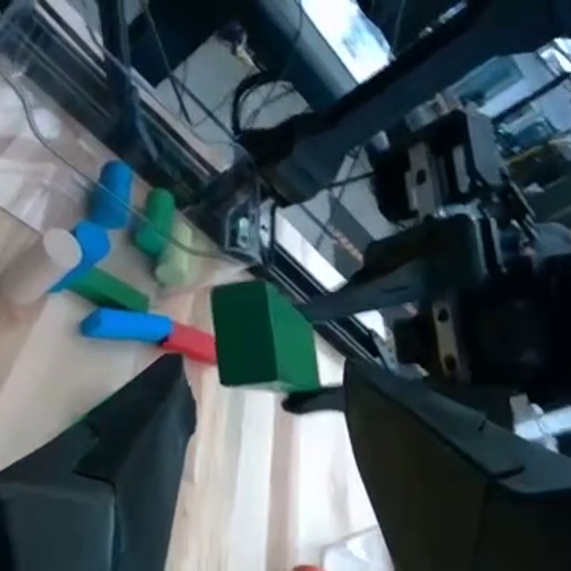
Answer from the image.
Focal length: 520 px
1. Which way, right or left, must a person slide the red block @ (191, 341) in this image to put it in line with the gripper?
right
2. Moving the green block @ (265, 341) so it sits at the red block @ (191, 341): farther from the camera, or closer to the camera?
farther
